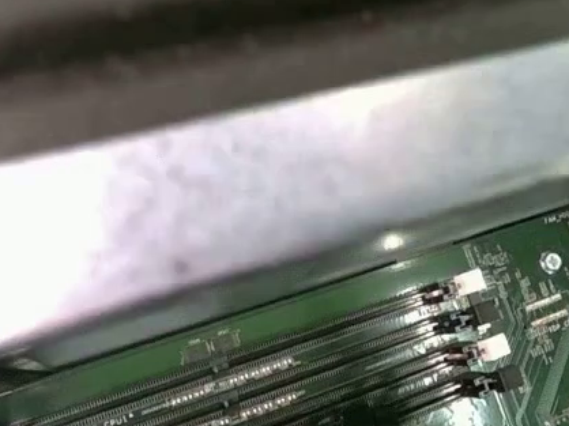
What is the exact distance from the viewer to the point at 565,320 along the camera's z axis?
178 mm

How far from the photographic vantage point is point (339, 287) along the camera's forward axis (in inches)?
6.73

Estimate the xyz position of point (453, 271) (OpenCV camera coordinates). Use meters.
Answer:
(0.057, 0.020, 0.176)

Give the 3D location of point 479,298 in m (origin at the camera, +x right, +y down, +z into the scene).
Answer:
(0.059, 0.026, 0.159)

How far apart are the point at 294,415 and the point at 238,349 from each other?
0.03 m

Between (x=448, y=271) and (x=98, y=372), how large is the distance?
0.11 metres

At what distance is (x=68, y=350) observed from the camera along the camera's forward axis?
0.15m

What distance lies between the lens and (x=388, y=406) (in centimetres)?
16.2

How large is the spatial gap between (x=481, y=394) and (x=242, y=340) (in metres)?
0.08

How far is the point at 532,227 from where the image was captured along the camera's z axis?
0.18 metres

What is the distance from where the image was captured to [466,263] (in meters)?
0.17

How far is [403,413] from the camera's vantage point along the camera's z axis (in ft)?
0.53

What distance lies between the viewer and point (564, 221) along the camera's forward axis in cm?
18.7

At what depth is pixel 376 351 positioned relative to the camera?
0.17m

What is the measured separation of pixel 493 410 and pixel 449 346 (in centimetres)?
2.6

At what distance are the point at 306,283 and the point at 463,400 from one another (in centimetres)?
6.3

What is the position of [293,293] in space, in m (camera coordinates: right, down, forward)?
(0.003, 0.025, 0.168)
